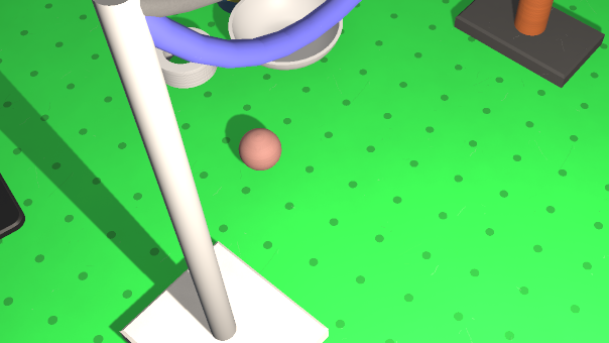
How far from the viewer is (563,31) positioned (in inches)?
25.25

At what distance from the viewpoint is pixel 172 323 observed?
51.2cm

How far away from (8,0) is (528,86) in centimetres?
45.1

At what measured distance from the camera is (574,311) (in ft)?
1.695

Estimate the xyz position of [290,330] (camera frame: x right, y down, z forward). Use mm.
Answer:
(-8, 100, 504)

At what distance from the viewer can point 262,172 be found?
594 millimetres

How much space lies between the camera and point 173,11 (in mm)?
297

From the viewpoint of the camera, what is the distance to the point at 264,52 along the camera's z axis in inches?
14.16

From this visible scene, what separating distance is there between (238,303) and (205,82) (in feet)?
0.678

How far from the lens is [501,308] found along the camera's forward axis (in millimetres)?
521

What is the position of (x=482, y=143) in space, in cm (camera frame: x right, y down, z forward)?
(13.5, -2.1, 59.9)

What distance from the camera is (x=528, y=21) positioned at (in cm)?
62.9

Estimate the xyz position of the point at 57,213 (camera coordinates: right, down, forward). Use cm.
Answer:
(-17.5, 3.0, 58.2)

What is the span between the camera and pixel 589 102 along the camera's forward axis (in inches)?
24.28
